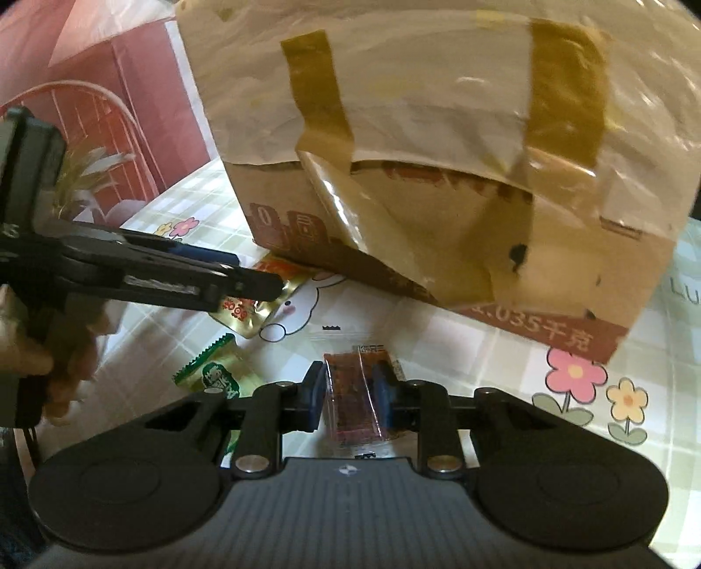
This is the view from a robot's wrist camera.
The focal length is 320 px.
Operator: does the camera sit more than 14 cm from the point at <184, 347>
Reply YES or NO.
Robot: YES.
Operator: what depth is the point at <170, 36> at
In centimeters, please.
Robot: The point at <170, 36> sits about 37.9 cm away.
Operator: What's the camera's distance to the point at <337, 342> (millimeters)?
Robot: Estimated at 196 mm.
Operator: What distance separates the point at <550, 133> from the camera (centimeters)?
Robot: Estimated at 8.9 cm.
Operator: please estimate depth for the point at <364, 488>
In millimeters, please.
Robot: I'd say 50 mm.
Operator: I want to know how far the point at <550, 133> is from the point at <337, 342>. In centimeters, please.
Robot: My estimate is 15.8 cm.
